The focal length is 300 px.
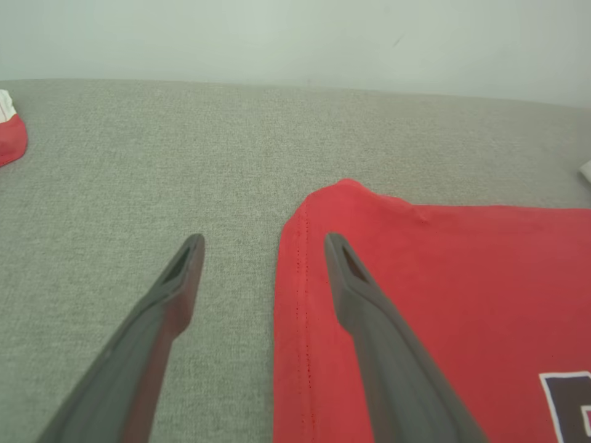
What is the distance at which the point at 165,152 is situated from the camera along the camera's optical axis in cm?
21.6

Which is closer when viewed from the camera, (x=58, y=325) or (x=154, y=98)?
(x=58, y=325)

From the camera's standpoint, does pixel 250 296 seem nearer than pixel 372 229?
Yes

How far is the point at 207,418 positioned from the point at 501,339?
0.163 m

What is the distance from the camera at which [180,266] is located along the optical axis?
0.086 meters

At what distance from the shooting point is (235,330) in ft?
0.492

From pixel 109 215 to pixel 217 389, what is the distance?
0.124 metres

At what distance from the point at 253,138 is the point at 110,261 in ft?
0.465

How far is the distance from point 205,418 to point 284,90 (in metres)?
0.283

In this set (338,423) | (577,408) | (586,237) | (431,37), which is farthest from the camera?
(431,37)

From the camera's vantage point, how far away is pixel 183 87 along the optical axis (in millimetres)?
283

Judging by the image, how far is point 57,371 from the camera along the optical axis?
0.411 feet

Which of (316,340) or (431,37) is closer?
(316,340)

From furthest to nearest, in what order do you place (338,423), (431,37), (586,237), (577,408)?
(431,37) → (586,237) → (577,408) → (338,423)

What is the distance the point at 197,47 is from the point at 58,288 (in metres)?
0.377

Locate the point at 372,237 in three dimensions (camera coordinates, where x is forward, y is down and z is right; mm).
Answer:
(197, 10, 50)

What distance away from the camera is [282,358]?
0.144 m

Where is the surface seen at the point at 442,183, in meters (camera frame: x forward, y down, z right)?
(0.238, -0.029, 0.111)

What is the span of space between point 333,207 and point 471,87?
18.31 inches

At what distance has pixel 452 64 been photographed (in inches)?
19.08

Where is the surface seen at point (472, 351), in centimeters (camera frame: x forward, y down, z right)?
(16.4, 7.0, 9.5)

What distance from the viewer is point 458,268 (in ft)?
0.637

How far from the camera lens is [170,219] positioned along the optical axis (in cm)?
18.1
